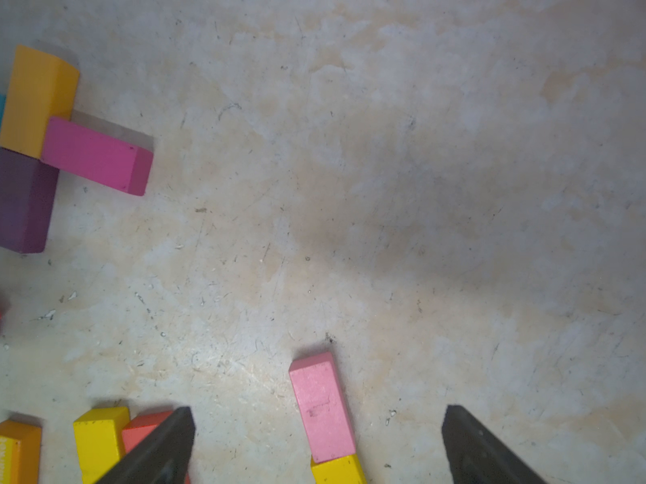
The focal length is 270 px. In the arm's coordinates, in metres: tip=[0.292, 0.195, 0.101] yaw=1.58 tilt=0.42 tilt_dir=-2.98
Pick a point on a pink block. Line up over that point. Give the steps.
Pink block: at (322, 410)
Spot straight below the gripper: (331, 327)
Gap right in the image ~ -0.004 m
Gap up in the image ~ -0.046 m
Image right, in the arm's axes = (cos(yaw), sin(yaw)) = (cos(1.58), sin(1.58)) = (-0.009, 1.000)
Image up, in the arm's axes = (-sin(yaw), cos(yaw)) = (-1.000, -0.009)
Move = gap right * image right + gap up * image up = -0.004 * (-0.009, 1.000) + (-0.046) * (-1.000, -0.009) = (0.046, -0.004) m
Goal = tip + move = (0.292, 0.195) + (0.046, -0.004) = (0.338, 0.191) m
Length of the move = sqrt(0.046**2 + (-0.004)**2) = 0.046 m
Lined up to begin with (within 0.02 m)? 0.046 >= 0.02, so no
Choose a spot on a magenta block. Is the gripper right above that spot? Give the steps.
Magenta block: at (96, 154)
Spot straight below the gripper: (331, 327)
Gap right in the image ~ -0.143 m
Gap up in the image ~ 0.101 m
Image right, in the arm's axes = (cos(yaw), sin(yaw)) = (cos(1.58), sin(1.58)) = (-0.009, 1.000)
Image up, in the arm's axes = (-sin(yaw), cos(yaw)) = (-1.000, -0.009)
Move = gap right * image right + gap up * image up = -0.143 * (-0.009, 1.000) + 0.101 * (-1.000, -0.009) = (-0.100, -0.144) m
Goal = tip + move = (0.292, 0.195) + (-0.100, -0.144) = (0.192, 0.051) m
Length of the move = sqrt((-0.100)**2 + (-0.144)**2) = 0.175 m
Lined up (within 0.02 m)? 0.175 >= 0.02, so no
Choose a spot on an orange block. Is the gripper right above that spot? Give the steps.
Orange block: at (38, 99)
Spot straight below the gripper: (331, 327)
Gap right in the image ~ -0.177 m
Gap up in the image ~ 0.132 m
Image right, in the arm's axes = (cos(yaw), sin(yaw)) = (cos(1.58), sin(1.58)) = (-0.009, 1.000)
Image up, in the arm's axes = (-sin(yaw), cos(yaw)) = (-1.000, -0.009)
Move = gap right * image right + gap up * image up = -0.177 * (-0.009, 1.000) + 0.132 * (-1.000, -0.009) = (-0.130, -0.178) m
Goal = tip + move = (0.292, 0.195) + (-0.130, -0.178) = (0.162, 0.017) m
Length of the move = sqrt((-0.130)**2 + (-0.178)**2) = 0.220 m
Lined up (within 0.02 m)? 0.220 >= 0.02, so no
